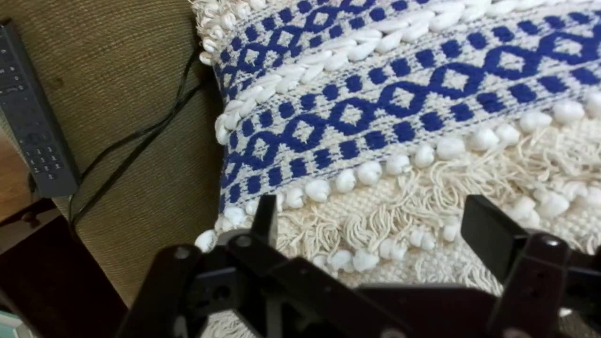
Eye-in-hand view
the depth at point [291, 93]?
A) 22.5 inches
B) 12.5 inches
B
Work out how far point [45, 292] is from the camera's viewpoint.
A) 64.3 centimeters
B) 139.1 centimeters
A
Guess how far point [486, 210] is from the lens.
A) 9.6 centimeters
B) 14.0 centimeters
B
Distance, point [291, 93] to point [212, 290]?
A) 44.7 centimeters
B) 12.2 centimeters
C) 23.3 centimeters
C
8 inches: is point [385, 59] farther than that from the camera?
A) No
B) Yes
B
